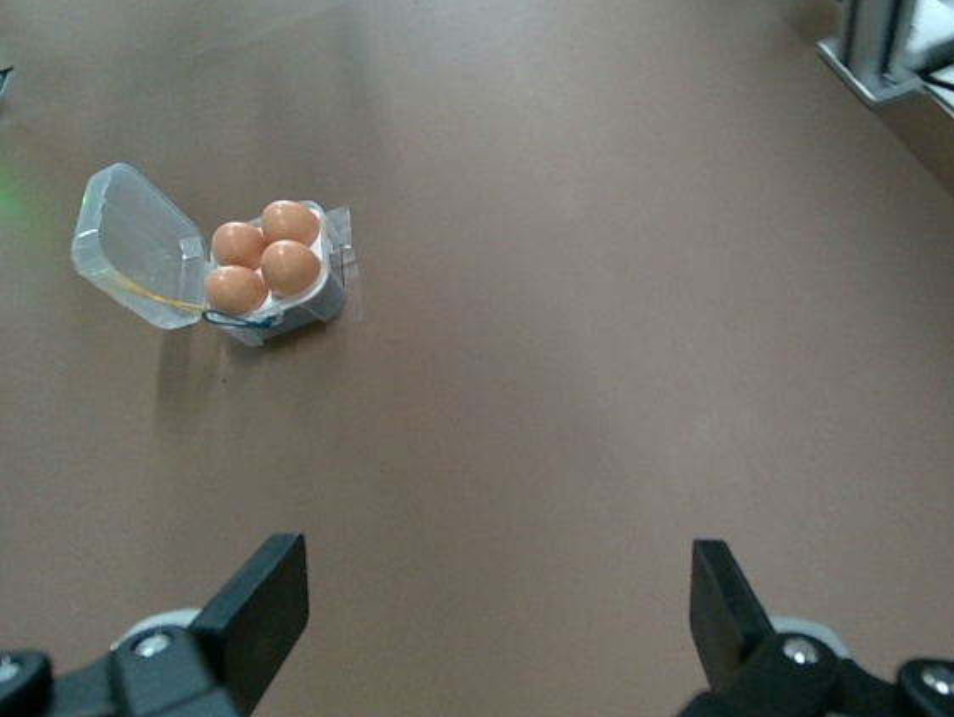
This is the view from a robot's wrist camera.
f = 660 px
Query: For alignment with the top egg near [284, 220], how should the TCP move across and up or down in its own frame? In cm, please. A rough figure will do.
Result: 19 cm left, 9 cm up.
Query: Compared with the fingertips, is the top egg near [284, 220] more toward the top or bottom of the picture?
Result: Top.
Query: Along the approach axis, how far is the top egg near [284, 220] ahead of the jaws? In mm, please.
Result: 351 mm.
